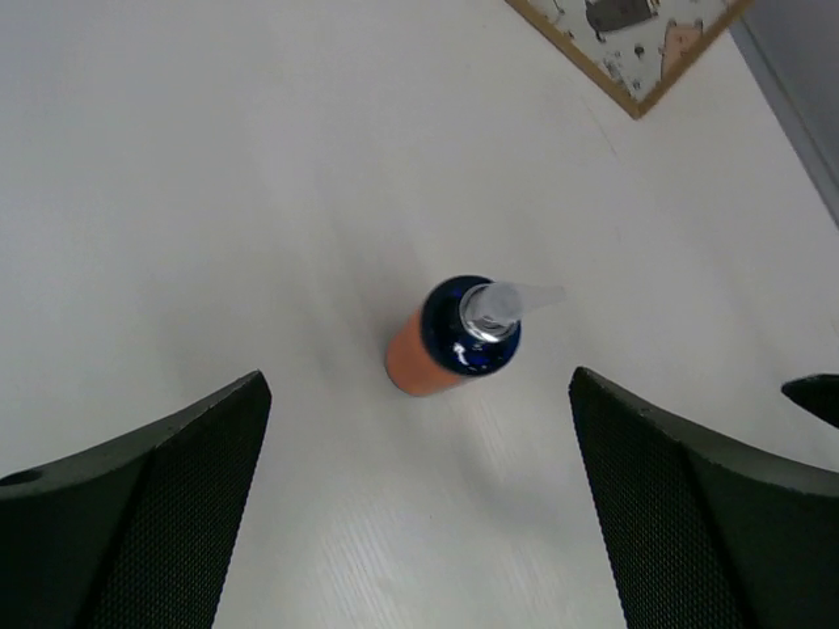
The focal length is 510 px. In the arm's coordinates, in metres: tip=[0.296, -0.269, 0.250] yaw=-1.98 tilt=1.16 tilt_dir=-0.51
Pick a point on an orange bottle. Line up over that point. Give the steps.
Orange bottle: at (443, 343)
Spot straight below the gripper: (349, 428)
Offset right in the image ≈ 0.037 m
Offset up in the image ≈ 0.036 m
Image right, in the arm's axes = (cos(yaw), sin(yaw)) = (cos(-1.98), sin(-1.98)) = (-0.398, -0.917)
Image up, in the arm's axes = (-sin(yaw), cos(yaw)) = (0.917, -0.398)
Move = offset right · image right + offset up · image up = 0.037 · (-0.398, -0.917) + 0.036 · (0.917, -0.398) = (0.018, -0.048) m
Goal = tip + move = (0.296, -0.269) + (0.018, -0.048) = (0.314, -0.317) m
Length of the move = √(0.018² + (-0.048)²) = 0.051 m
Lined up before moving (within 0.02 m)? 0.051 ≥ 0.02, so no
